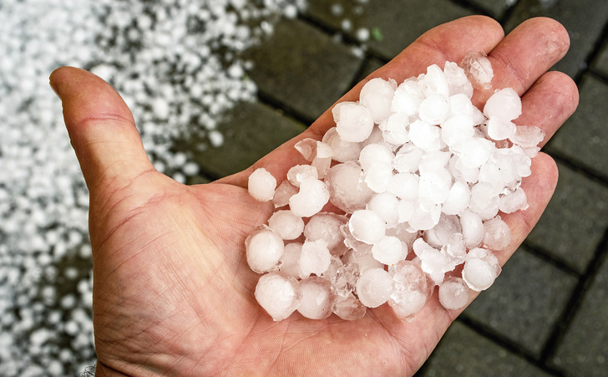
camera depth of the surface at (335, 316): 267 mm.
3D distance between the surface at (134, 143) and the pile of hailstones at (393, 202): 84 mm.
the surface at (335, 316) → the surface at (494, 130) length: 80 mm.
the pile of hailstones at (393, 202) depth estimate: 268 mm.
